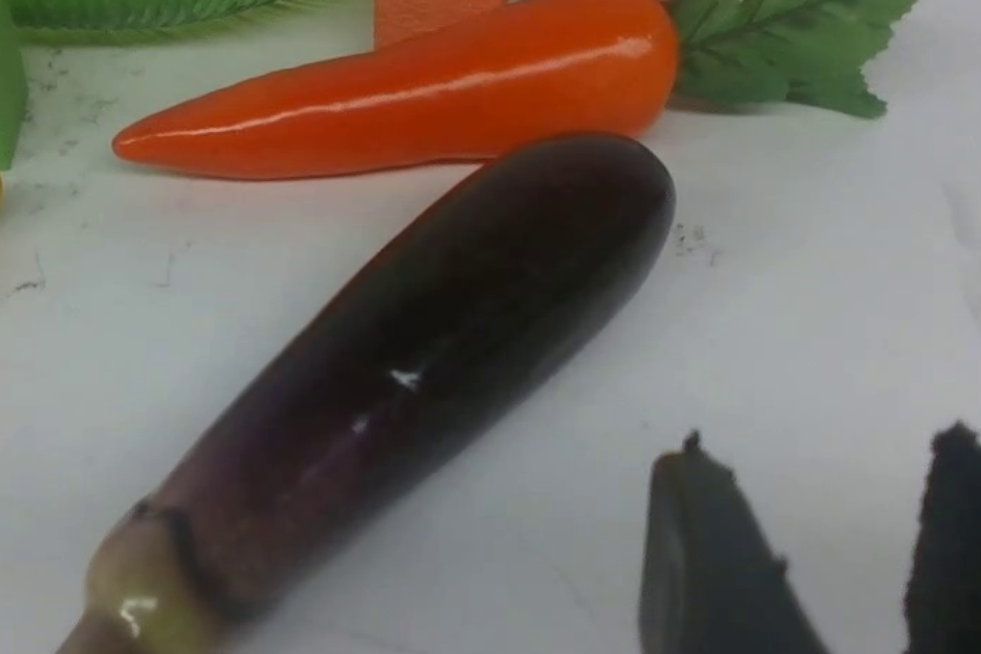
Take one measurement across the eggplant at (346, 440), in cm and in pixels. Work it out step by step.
Actual size ≈ 3.6 cm
Edge pixels: (275, 358), (398, 500)
Size in the image = sqrt((398 - 275)^2 + (500 - 358)^2) = 188 px
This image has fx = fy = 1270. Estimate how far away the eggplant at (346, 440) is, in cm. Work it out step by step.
Distance from the camera = focal length * actual size / size in the image = 1270 * 3.6 / 188 = 24.3 cm
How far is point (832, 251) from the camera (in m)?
0.310
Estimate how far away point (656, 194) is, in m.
0.273
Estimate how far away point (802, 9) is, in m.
0.318
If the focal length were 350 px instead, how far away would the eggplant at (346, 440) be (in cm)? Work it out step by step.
Distance from the camera = focal length * actual size / size in the image = 350 * 3.6 / 188 = 6.7 cm
